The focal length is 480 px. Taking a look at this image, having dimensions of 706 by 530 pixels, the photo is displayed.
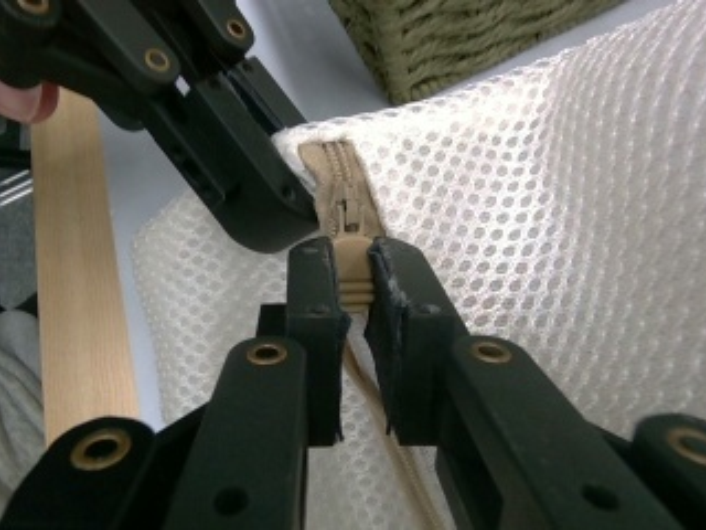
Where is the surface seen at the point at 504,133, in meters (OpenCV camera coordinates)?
(0.033, -0.028, 0.106)

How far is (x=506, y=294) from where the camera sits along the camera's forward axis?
4.15 inches

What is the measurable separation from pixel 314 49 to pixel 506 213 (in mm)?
160

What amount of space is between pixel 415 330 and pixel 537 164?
0.056m

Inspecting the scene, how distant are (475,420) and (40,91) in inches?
4.35

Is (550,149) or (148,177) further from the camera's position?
(148,177)

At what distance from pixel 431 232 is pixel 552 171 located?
0.099 feet

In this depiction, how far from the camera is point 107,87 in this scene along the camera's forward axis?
9.4cm

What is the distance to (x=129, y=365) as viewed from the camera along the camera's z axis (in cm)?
19.1

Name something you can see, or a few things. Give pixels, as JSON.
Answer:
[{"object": "mesh", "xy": [605, 221]}]

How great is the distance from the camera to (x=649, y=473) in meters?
0.056

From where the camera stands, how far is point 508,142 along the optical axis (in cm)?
10.6

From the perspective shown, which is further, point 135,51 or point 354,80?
point 354,80

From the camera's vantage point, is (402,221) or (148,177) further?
(148,177)

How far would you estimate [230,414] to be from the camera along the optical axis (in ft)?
0.184

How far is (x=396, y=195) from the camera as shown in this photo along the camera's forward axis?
3.95 inches

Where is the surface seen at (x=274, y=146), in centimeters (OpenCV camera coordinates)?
(-1.8, -2.7, 10.7)

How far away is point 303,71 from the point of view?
222mm
